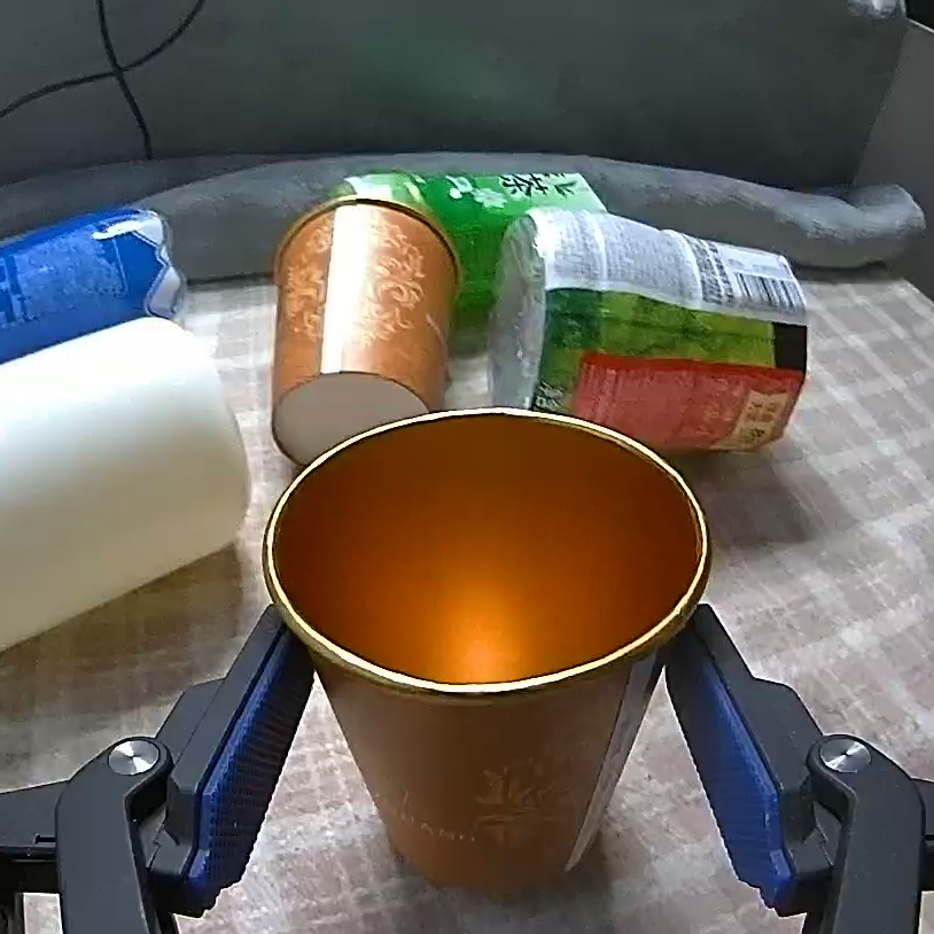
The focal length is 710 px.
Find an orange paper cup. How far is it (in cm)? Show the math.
Pixel: (366, 274)
Edges: (277, 328), (446, 334)
Apparent size = √((446 - 277)² + (334 - 328)²) = 169 px
Real size ≈ 5.5 cm
Distance from the camera = focal length × real size / apparent size = 710 × 5.5 / 169 = 23.1 cm
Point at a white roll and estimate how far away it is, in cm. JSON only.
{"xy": [47, 482], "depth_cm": 14.1}
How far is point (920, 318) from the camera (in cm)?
39.3
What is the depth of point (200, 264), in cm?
30.9
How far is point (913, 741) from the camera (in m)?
0.170
